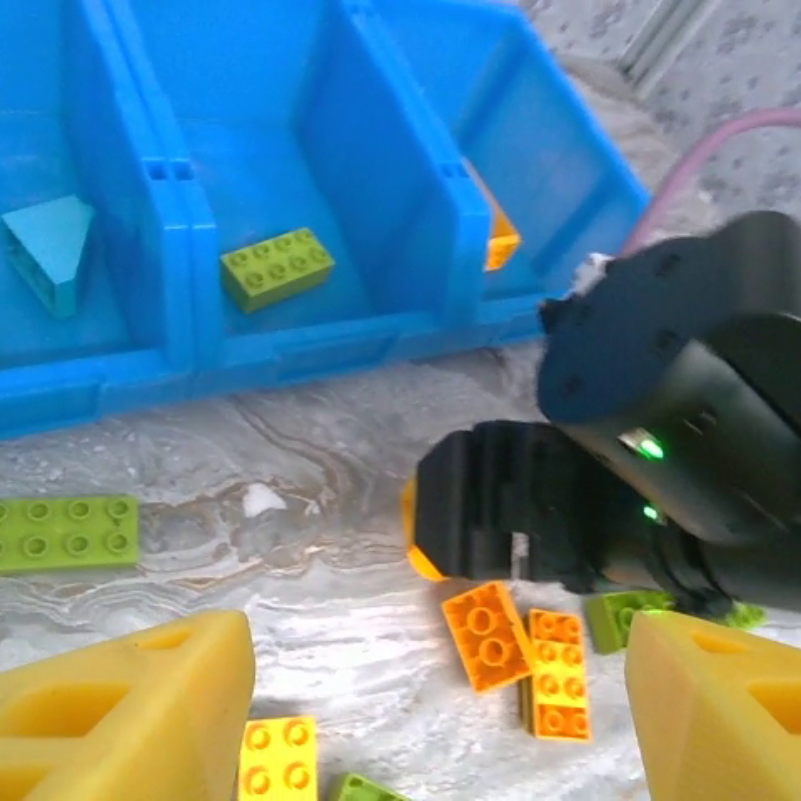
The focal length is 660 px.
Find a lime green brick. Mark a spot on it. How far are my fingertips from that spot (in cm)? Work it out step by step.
Where the fingertips would meet: pixel (439, 647), depth: about 9.3 cm
Lime green brick: pixel (24, 534), depth: about 27.9 cm
Forward = object depth - fingertip depth = 27.9 - 9.3 = 18.6 cm
Right of the fingertips: about -17.6 cm
Down from the fingertips: about 2.2 cm
Distance = sqrt(forward^2 + right^2 + down^2) = sqrt(18.6^2 + (-17.6)^2 + 2.2^2) = 25.7 cm
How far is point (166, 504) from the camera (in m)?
0.319
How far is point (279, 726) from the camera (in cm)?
27.5
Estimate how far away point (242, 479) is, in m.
0.341
